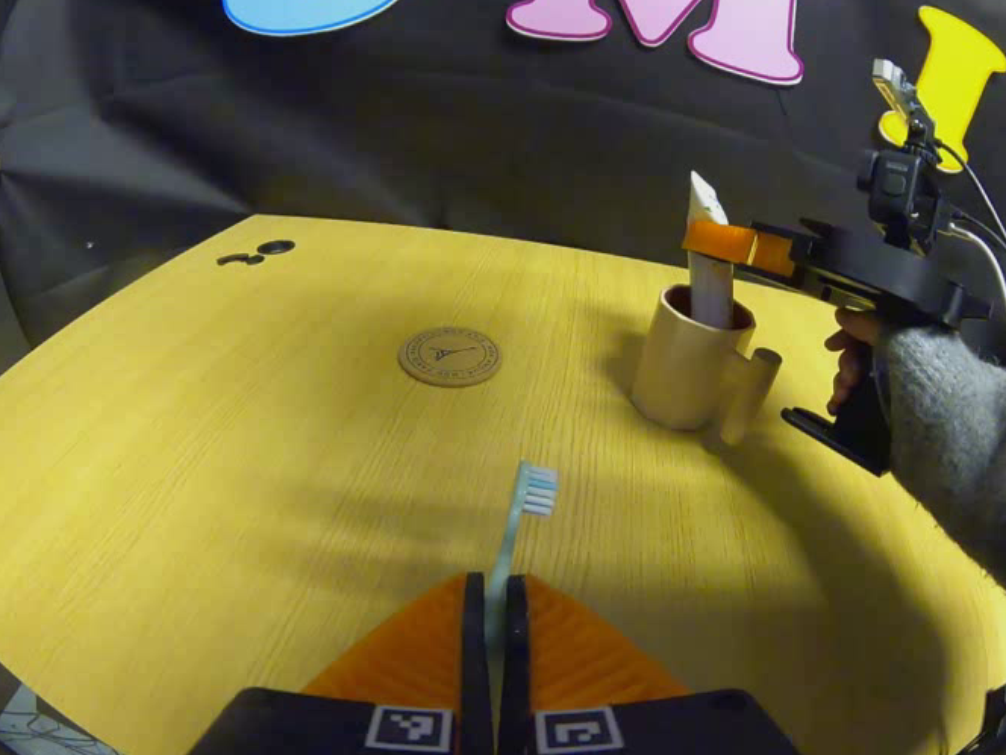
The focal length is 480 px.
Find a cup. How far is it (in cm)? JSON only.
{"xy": [691, 358], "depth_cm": 34.3}
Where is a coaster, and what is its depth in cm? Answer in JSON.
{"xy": [447, 357], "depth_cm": 43.8}
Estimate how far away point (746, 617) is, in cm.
23.9
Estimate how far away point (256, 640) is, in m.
0.198
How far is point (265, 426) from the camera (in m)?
0.336
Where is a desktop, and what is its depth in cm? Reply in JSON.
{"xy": [168, 479], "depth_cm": 27.5}
